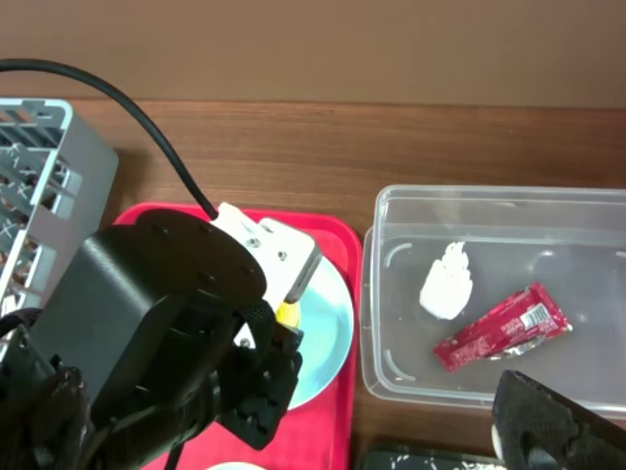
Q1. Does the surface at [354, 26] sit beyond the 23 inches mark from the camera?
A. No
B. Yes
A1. A. No

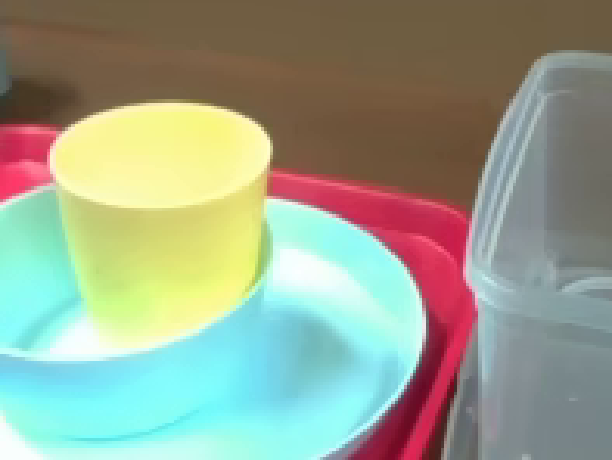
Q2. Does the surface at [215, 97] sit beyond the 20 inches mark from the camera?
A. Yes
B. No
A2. A. Yes

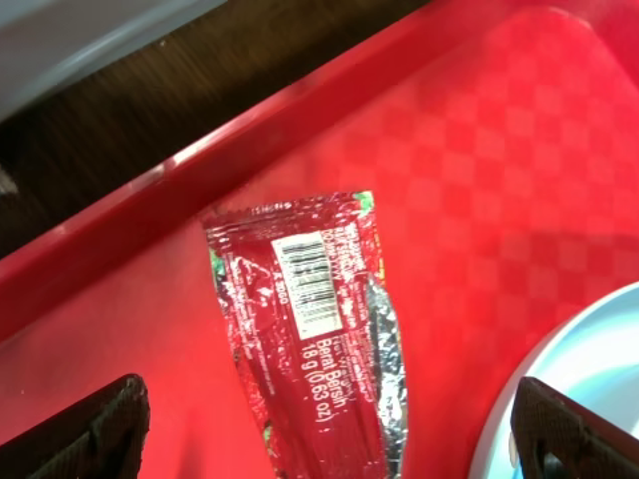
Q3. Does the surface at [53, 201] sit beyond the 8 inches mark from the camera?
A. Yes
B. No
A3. B. No

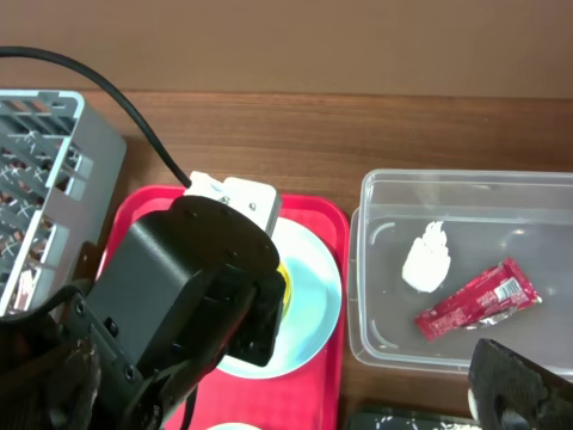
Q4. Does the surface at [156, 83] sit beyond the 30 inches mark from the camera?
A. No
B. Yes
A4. A. No

